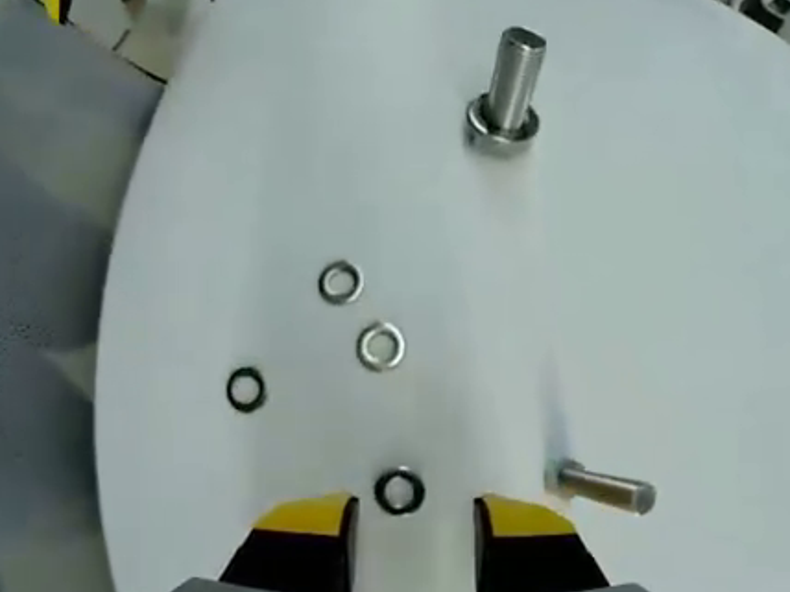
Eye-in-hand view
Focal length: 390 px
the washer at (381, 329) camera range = 15 centimeters
